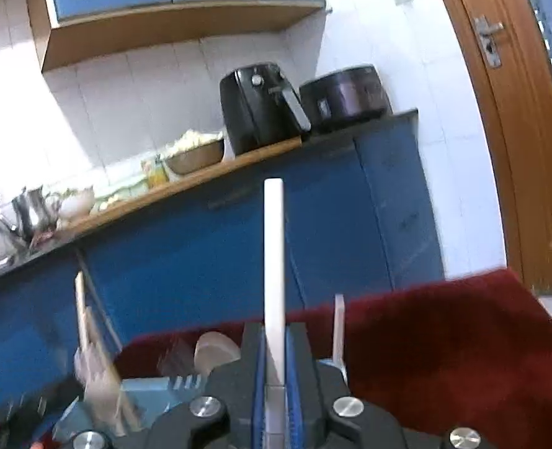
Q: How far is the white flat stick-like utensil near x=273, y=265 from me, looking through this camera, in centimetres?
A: 12.7 cm.
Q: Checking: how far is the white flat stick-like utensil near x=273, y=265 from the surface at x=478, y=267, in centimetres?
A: Around 152.0 cm, point to point.
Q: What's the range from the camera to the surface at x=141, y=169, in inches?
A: 48.0 in, roughly.
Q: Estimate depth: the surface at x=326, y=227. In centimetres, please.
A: Its depth is about 104.7 cm.
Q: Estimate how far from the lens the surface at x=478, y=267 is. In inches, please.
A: The depth is 54.8 in.
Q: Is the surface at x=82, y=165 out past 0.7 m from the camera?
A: Yes
